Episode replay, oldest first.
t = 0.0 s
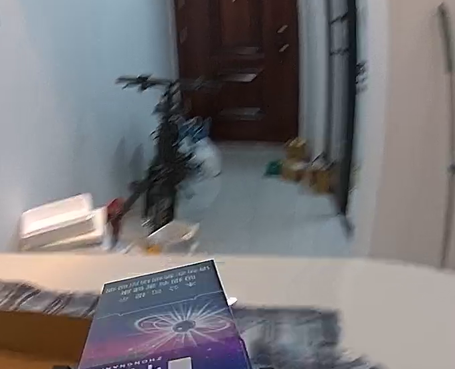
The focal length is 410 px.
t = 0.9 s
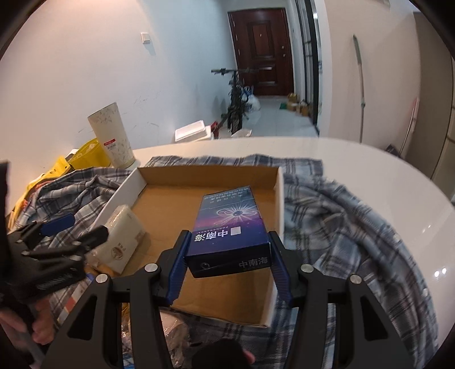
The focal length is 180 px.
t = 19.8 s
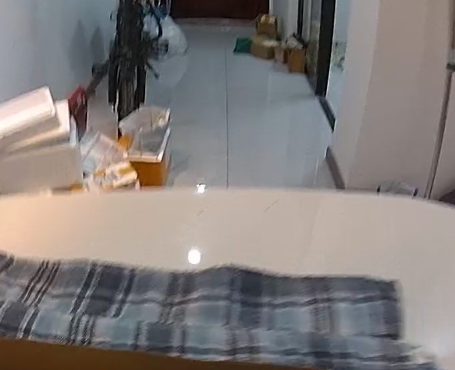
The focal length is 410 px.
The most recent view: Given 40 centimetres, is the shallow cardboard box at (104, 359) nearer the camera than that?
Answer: yes
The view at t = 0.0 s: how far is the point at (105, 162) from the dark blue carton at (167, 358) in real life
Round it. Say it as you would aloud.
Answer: two hundred eighteen centimetres
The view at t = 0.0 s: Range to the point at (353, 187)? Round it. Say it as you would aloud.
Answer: two hundred fifty centimetres
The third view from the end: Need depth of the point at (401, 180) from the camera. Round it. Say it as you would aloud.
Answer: one hundred thirty-five centimetres
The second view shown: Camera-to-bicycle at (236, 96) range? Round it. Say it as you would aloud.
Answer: two hundred four centimetres
